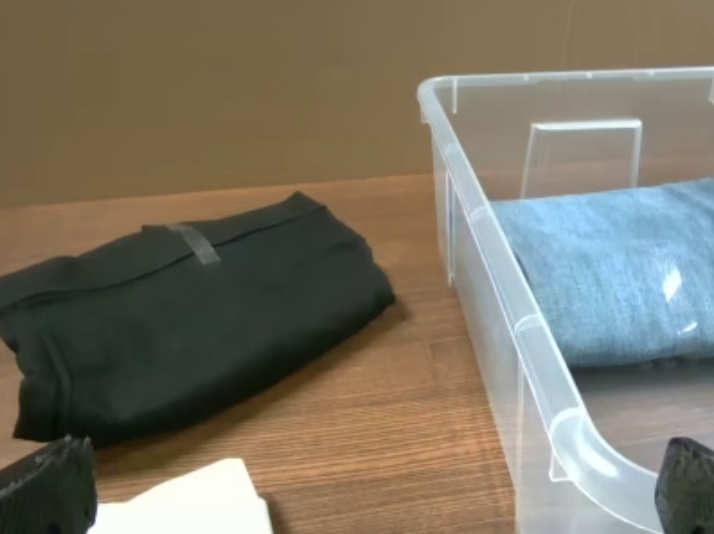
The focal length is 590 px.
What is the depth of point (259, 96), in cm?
56.8
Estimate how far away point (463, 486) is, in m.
0.29
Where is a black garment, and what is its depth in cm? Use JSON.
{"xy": [153, 333], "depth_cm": 34.2}
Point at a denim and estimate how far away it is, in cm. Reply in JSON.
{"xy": [686, 268], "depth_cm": 34.5}
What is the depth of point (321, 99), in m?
0.58
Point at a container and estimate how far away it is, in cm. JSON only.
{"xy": [545, 133], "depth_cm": 46.6}
